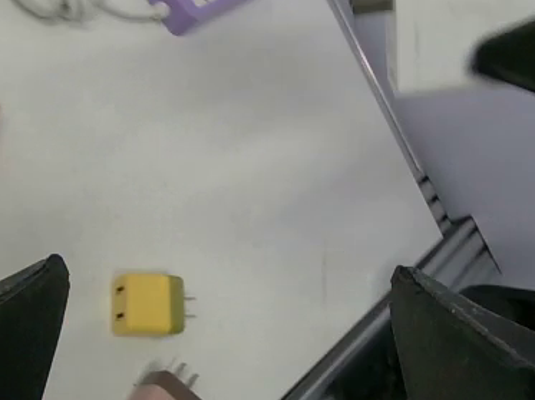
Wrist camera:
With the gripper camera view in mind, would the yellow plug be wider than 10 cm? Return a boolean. false
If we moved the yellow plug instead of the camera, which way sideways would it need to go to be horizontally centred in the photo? right
